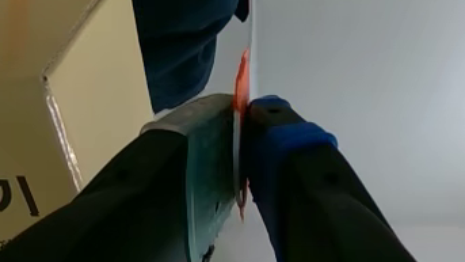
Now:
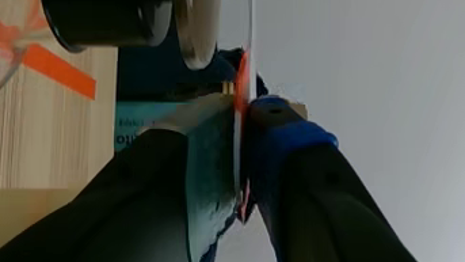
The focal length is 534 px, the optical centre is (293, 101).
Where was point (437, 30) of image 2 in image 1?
out of view
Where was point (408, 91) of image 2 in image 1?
out of view
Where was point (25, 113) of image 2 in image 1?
out of view
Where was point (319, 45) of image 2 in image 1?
out of view
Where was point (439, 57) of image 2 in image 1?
out of view
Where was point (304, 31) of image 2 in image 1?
out of view
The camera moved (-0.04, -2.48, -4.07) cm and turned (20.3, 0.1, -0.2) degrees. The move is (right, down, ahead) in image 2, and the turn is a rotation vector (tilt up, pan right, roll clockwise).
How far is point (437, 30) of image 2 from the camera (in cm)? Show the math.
In image 1: out of view, so can't triangulate
Depth ≈ 109.5 cm
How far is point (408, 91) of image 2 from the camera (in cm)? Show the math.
In image 1: out of view, so can't triangulate
Depth ≈ 117.9 cm
